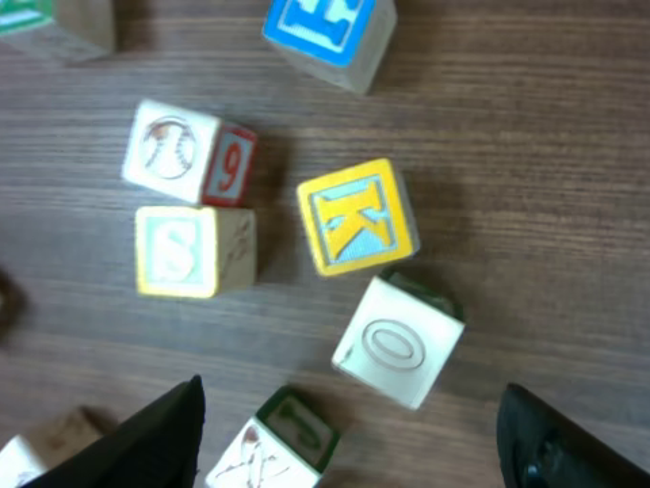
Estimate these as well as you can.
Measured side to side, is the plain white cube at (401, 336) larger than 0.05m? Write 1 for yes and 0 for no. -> 0
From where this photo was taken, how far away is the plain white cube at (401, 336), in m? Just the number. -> 0.131
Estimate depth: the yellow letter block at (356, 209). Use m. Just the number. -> 0.130
